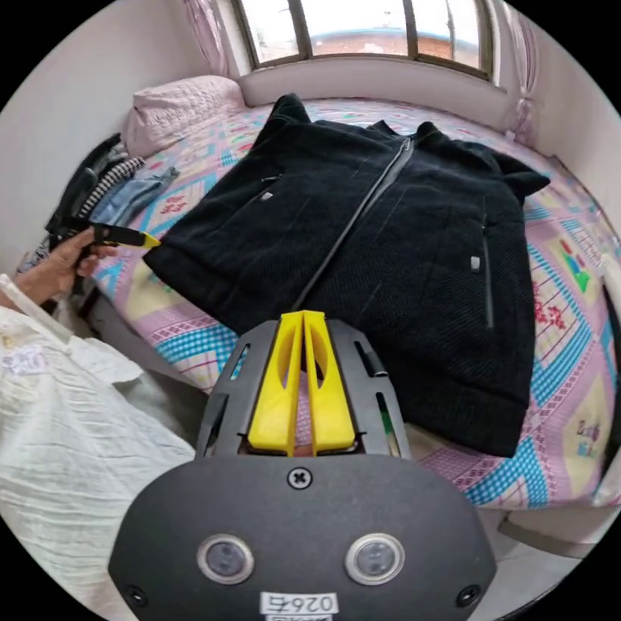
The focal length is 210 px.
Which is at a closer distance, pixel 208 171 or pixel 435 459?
pixel 435 459

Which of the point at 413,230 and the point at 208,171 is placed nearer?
the point at 413,230

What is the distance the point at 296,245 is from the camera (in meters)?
0.288

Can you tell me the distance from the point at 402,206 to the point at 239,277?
0.283 metres

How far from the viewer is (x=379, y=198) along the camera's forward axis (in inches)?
12.90

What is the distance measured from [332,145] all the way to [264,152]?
16.0 cm

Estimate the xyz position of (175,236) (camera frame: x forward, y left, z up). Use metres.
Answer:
(0.320, 0.243, 0.137)

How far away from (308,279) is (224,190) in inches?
11.60

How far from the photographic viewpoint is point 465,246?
0.248 m

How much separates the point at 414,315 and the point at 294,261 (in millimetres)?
164

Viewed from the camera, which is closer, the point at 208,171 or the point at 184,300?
the point at 184,300

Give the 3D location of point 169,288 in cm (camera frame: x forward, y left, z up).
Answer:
(31.3, 24.4, 4.0)

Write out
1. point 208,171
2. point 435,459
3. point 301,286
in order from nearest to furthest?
point 435,459, point 301,286, point 208,171

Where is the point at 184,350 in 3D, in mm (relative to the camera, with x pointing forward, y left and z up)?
(256, 174, -54)

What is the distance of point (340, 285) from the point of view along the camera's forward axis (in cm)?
25.1

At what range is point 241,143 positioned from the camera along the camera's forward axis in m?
0.696

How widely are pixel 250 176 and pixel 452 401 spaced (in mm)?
509

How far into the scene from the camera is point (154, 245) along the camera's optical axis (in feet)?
1.026

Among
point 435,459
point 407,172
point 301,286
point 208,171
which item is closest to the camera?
point 435,459

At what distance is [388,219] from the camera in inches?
11.70

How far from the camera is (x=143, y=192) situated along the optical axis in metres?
0.504

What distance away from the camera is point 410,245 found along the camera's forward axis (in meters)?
0.265

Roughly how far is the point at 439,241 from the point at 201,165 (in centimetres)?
83.2
